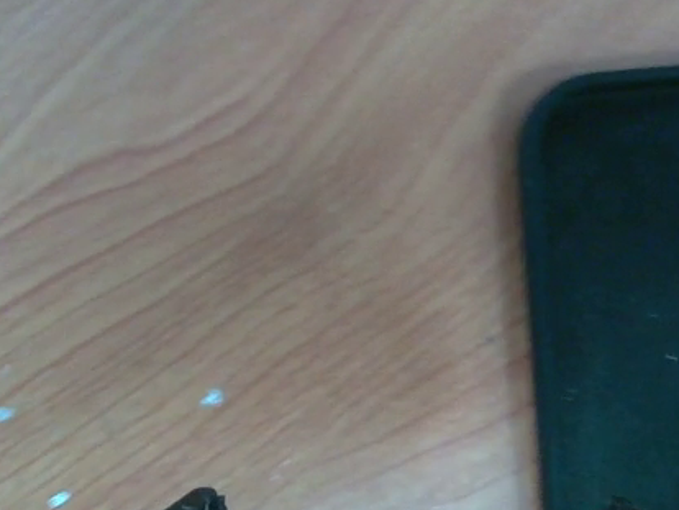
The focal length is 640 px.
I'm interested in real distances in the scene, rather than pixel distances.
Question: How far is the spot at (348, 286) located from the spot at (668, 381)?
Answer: approximately 7.4 centimetres

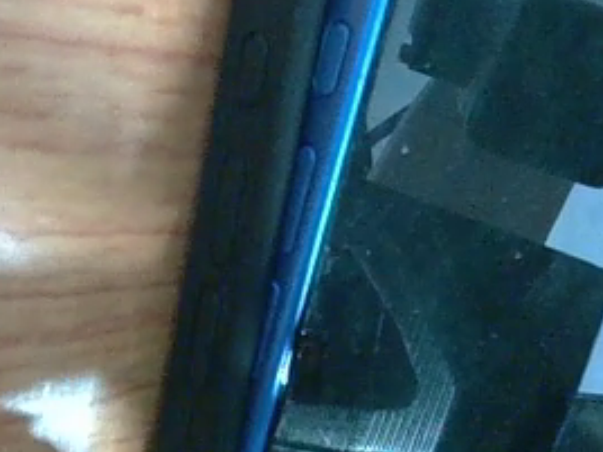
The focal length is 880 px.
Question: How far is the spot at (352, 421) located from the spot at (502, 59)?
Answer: approximately 4.6 centimetres

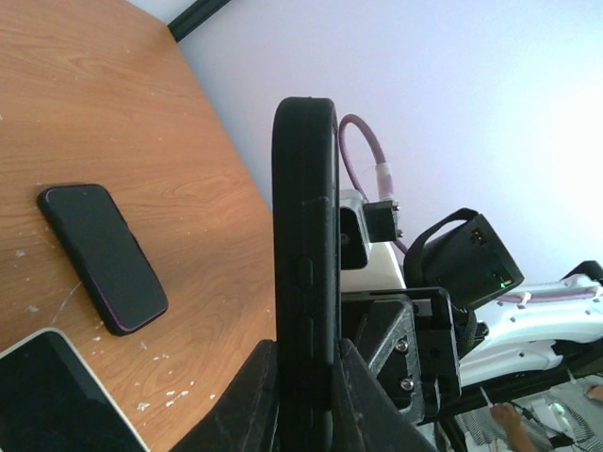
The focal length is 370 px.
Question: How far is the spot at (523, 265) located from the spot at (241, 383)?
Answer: approximately 80.8 centimetres

